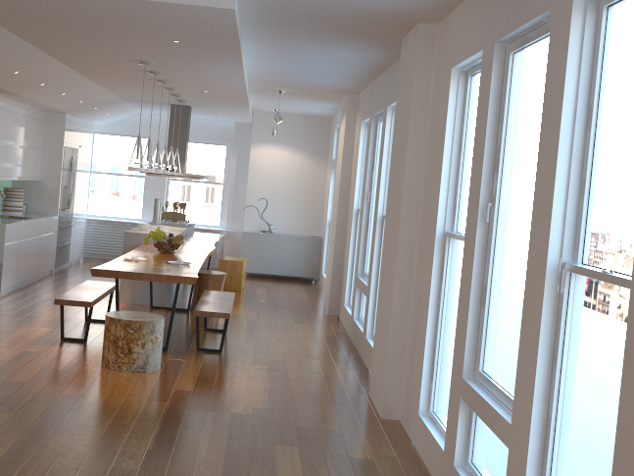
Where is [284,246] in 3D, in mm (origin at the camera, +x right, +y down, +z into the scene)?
(-525, 141, 14115)

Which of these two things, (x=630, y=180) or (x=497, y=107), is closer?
(x=630, y=180)

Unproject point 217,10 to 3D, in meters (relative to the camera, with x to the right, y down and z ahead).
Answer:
(-0.59, -1.34, 5.10)

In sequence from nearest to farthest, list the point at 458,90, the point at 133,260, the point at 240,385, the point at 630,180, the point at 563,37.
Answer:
the point at 630,180 < the point at 563,37 < the point at 458,90 < the point at 240,385 < the point at 133,260

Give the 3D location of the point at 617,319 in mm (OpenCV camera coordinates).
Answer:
(959, 259, 2789)

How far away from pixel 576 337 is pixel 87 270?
10.8m

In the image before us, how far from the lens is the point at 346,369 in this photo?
754 centimetres

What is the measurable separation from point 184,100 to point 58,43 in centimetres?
425

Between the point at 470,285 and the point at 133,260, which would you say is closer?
the point at 470,285

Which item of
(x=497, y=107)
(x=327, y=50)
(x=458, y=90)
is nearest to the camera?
(x=497, y=107)

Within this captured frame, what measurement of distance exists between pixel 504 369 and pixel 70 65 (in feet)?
20.1

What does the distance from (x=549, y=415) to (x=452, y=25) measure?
2862 millimetres

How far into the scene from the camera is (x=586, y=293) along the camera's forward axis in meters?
3.06

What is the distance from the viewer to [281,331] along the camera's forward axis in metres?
9.19

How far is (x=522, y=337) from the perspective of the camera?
11.4 feet

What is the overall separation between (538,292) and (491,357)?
914 mm

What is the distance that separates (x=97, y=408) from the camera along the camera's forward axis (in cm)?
559

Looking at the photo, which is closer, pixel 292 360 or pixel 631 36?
pixel 631 36

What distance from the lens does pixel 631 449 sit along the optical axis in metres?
2.45

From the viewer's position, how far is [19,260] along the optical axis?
10.4 metres

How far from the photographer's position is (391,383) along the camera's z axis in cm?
599

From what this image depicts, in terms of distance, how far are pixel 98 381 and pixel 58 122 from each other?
6753 millimetres

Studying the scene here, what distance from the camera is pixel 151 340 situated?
6.73m
